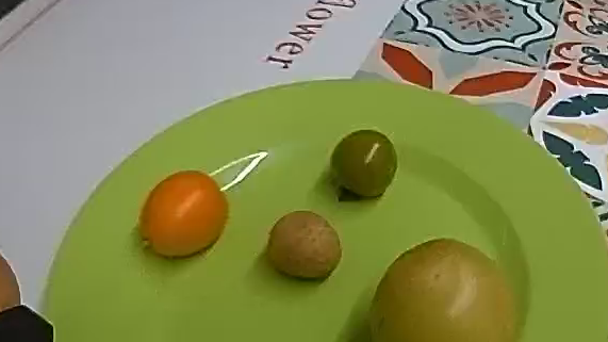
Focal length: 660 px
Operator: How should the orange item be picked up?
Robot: Gently, without squeezing it
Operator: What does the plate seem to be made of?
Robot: It seems to be made of smooth plastic.
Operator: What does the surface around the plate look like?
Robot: It is a pale surface with some lettering, next to a colourful patterned tile design.
Operator: Give your best guess for how wide the small dark green fruit at (363, 163) is. Tell me briefly.
Robot: Looks like 3 cm.
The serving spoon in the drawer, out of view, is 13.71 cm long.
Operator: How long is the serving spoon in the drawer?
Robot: 13.71 cm
